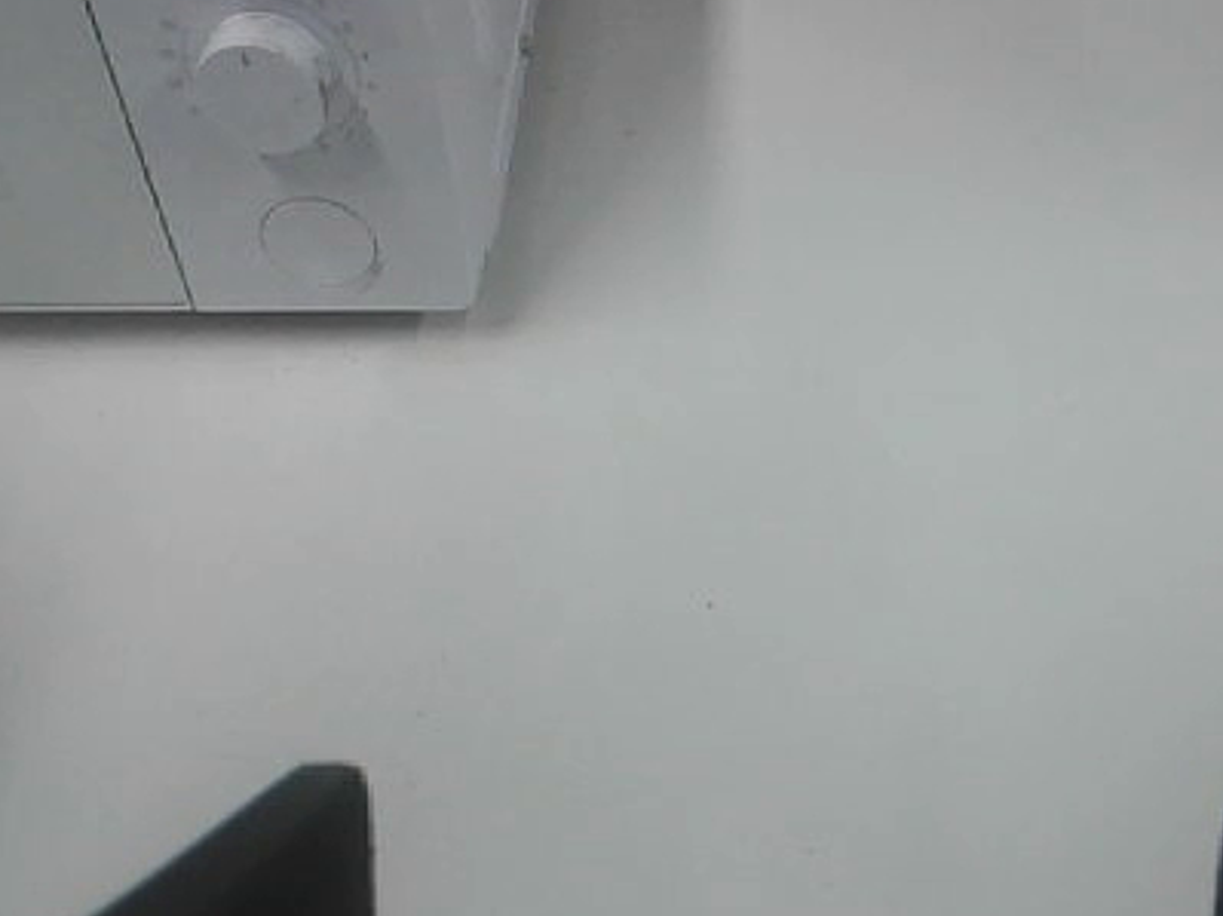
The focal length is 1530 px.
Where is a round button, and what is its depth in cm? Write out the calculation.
Location: (314, 240)
Opposite edges: (262, 243), (375, 243)
Apparent size = 375 - 262 = 113 px
Physical size ≈ 3.5 cm
Depth = focal length · physical size / apparent size = 1530 · 3.5 / 113 = 47.4 cm
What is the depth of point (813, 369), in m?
0.508
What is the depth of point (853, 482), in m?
0.471
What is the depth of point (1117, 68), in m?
0.632
